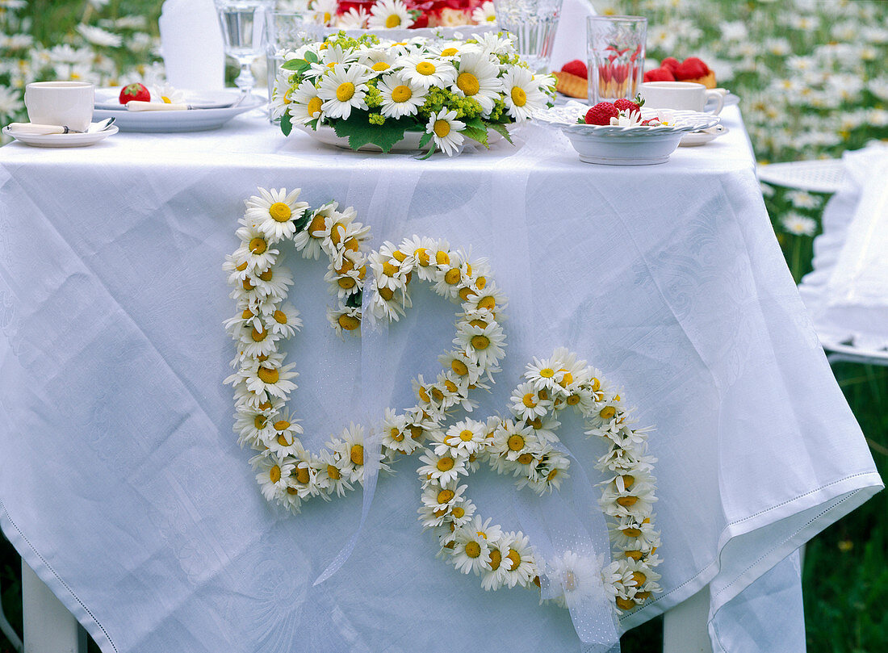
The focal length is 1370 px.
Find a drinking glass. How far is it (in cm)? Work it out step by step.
Pixel: (286, 40)
Endpoints: (268, 118), (307, 8)
Size in pixels = sqrt((307 - 268)**2 + (118 - 8)**2) = 117 px
Real size ~ 15.7 cm
Distance from the camera = focal length * real size / size in pixels = 1370 * 15.7 / 117 = 183.8 cm
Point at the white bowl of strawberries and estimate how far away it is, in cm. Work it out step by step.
Pixel: (624, 130)
Endpoints: (535, 117), (713, 126)
Size in pixels = sqrt((713 - 535)**2 + (126 - 117)**2) = 178 px
Real size ~ 20.4 cm
Distance from the camera = focal length * real size / size in pixels = 1370 * 20.4 / 178 = 157.0 cm
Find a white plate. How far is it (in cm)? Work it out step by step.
Pixel: (400, 146)
Endpoints: (295, 126), (497, 142)
Size in pixels = sqrt((497 - 295)**2 + (142 - 126)**2) = 203 px
Real size ~ 24.8 cm
Distance from the camera = focal length * real size / size in pixels = 1370 * 24.8 / 203 = 167.4 cm
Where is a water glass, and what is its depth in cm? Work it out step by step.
Pixel: (615, 56)
Endpoints: (610, 102), (619, 16)
Size in pixels = sqrt((619 - 610)**2 + (102 - 16)**2) = 86 px
Real size ~ 11.0 cm
Distance from the camera = focal length * real size / size in pixels = 1370 * 11.0 / 86 = 175.2 cm
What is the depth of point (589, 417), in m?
1.601
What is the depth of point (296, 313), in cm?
162.0
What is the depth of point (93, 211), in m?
1.602
